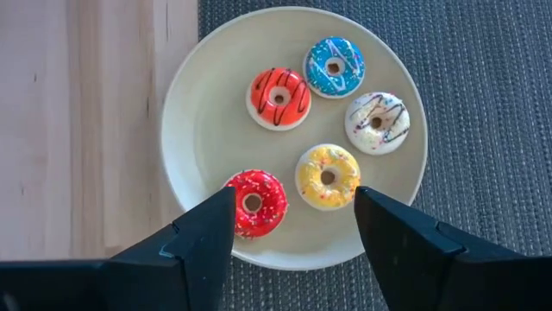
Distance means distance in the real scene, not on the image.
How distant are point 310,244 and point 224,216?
139 mm

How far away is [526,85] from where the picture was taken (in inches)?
9.72

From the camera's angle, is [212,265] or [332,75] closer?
[212,265]

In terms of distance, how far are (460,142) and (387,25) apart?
12.0cm

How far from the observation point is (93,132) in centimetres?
22.7

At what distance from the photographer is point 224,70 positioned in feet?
0.740

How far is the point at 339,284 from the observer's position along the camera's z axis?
216mm

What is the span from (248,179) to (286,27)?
0.126 m

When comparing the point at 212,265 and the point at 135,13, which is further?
the point at 135,13

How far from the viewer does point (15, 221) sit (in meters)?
0.215

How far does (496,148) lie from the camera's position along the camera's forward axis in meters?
0.238

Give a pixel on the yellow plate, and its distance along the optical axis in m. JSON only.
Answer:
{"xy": [197, 137], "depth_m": 0.219}

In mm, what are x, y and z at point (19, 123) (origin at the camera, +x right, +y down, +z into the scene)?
(-206, -27, 226)

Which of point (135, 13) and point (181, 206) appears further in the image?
point (135, 13)

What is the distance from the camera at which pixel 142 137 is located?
0.228 meters

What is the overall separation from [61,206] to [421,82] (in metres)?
0.314

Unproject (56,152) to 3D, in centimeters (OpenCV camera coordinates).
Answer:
(-17.4, -0.3, 22.4)

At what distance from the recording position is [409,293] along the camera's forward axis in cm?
7.3
